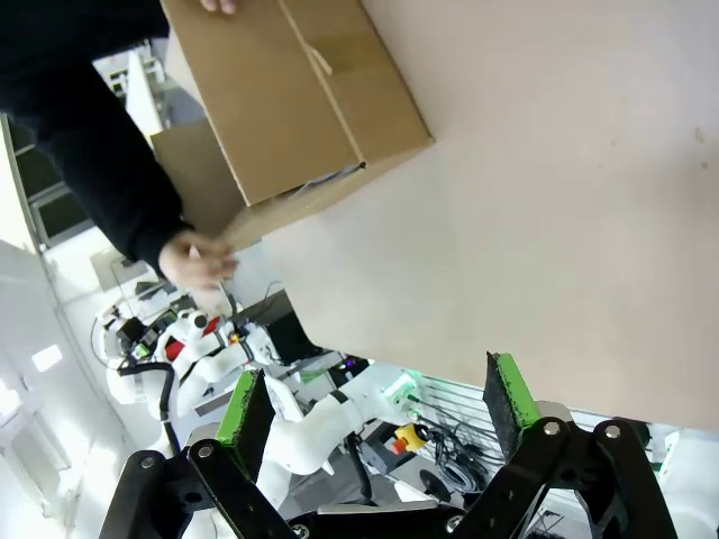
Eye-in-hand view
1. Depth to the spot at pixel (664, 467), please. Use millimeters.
Approx. 395 mm.
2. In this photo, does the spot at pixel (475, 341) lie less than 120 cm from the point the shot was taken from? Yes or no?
Yes.
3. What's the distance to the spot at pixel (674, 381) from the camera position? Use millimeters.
Approx. 306 mm.
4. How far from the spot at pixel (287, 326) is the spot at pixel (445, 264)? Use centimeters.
Approx. 155.3 cm.
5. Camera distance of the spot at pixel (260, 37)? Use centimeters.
Approx. 33.9 cm.
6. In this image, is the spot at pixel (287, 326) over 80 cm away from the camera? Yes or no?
Yes.
